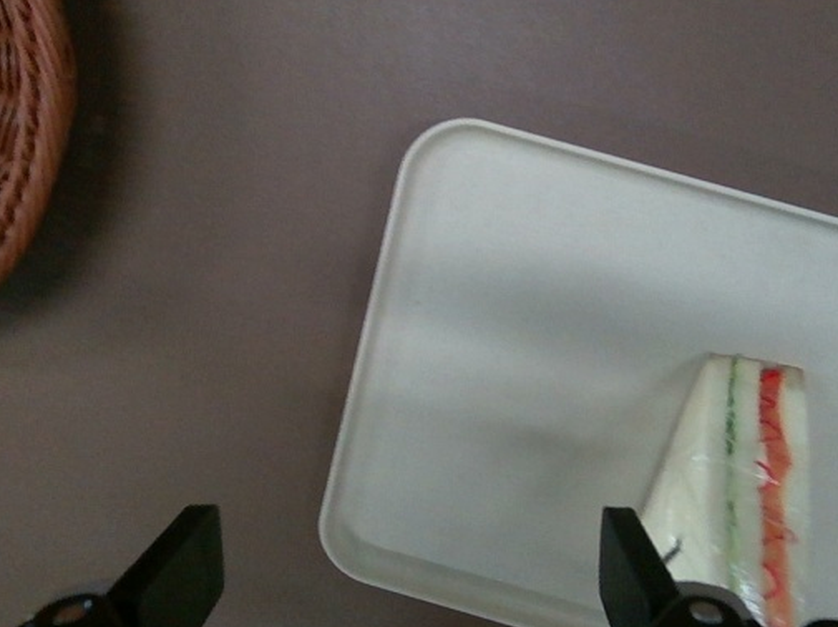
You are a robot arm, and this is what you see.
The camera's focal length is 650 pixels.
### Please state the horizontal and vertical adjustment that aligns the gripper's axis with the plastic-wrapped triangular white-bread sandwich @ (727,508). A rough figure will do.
The gripper should go 12 cm to the right and 4 cm down.

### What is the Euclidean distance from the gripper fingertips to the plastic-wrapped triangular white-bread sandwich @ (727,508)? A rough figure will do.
16 cm from the fingertips.

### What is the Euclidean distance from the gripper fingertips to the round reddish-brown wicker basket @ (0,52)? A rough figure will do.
32 cm from the fingertips.

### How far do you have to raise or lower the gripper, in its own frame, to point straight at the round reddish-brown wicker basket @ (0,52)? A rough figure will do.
The up/down move of the end effector in its own frame that lines it up with the round reddish-brown wicker basket @ (0,52) is 15 cm up.

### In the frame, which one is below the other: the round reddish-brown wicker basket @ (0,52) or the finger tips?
The finger tips appear below the round reddish-brown wicker basket @ (0,52) in the frame.

